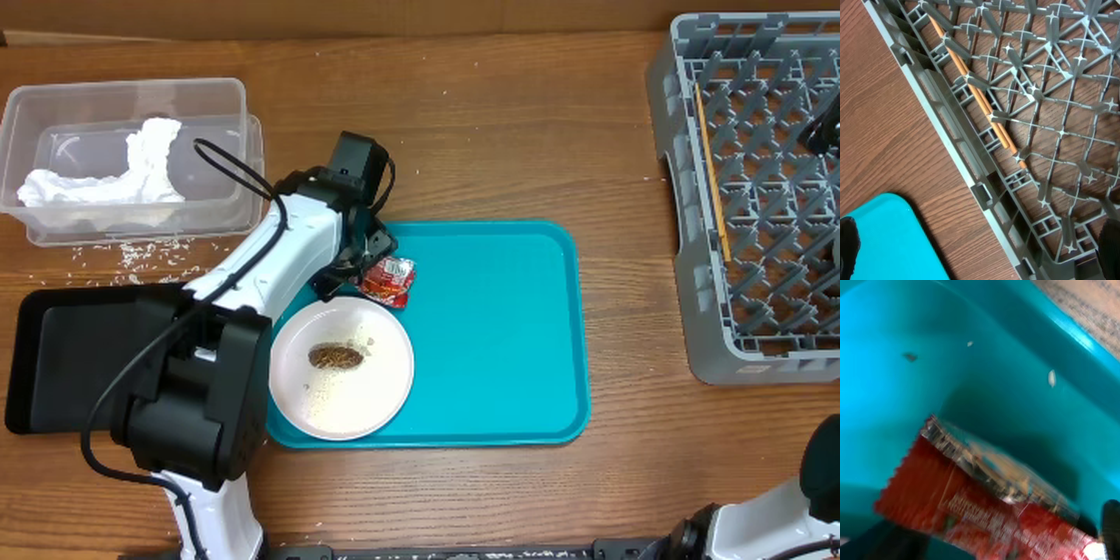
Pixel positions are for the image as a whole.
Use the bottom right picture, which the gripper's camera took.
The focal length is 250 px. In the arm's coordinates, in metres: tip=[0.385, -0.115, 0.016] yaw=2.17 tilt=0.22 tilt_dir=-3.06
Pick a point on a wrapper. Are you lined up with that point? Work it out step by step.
Wrapper: pixel (972, 499)
Spot straight below the gripper: (1015, 510)
Offset right in the picture ≈ -0.014 m
Offset up in the picture ≈ 0.017 m
Picture right, in the arm's axes = (cos(yaw), sin(yaw)) = (cos(2.17), sin(2.17)) = (-0.564, 0.826)
Picture up, in the arm's axes = (-sin(yaw), cos(yaw)) = (-0.826, -0.564)
Move = offset right × picture right + offset up × picture up = -0.014 × (-0.564, 0.826) + 0.017 × (-0.826, -0.564) = (-0.006, -0.021) m
New position = tip + move = (0.385, -0.115) + (-0.006, -0.021) = (0.379, -0.136) m
Length of the move = √((-0.006)² + (-0.021)²) = 0.022 m
Lined up (within 0.02 m)? 0.022 ≥ 0.02, so no
